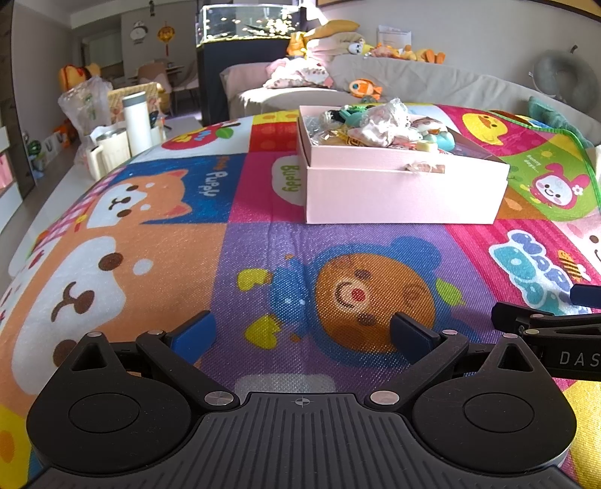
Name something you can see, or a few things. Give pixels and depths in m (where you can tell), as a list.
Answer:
- glass fish tank (247, 25)
- colourful cartoon-printed play mat (187, 263): 0.193 m
- grey cap (135, 99): 0.530 m
- grey sofa (431, 85): 1.097 m
- cream jug (107, 152): 0.551 m

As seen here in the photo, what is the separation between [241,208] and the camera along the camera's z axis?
25.8cm

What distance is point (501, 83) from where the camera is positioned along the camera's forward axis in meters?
0.784

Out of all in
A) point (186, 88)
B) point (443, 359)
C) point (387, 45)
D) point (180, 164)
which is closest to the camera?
point (443, 359)

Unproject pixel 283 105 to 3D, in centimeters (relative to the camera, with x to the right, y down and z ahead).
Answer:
(-9.1, -71.4, 128.6)

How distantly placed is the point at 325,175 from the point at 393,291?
10.0cm

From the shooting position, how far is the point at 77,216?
0.256 meters

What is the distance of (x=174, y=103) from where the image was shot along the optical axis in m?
3.201

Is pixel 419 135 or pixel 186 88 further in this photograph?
pixel 186 88

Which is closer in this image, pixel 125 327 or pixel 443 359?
pixel 443 359

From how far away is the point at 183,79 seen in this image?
3.390 metres

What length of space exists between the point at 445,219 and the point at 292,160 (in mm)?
211

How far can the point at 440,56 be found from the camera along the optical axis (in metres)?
1.119

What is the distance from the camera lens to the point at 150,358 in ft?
0.244

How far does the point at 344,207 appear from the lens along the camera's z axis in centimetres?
22.7

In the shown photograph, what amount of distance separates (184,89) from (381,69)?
10.021ft

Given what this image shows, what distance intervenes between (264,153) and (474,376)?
0.376 meters

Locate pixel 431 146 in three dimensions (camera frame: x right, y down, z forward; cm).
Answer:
(11.3, -8.8, 21.4)
